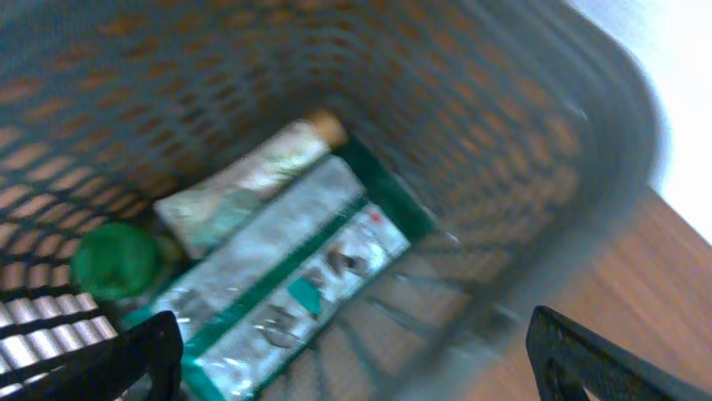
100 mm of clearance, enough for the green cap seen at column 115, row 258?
yes
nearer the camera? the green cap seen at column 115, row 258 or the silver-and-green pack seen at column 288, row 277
the green cap
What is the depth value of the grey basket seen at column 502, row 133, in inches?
around 11.1 in
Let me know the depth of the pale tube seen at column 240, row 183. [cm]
around 38.6 cm
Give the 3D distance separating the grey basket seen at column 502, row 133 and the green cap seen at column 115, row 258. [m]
around 0.342 m
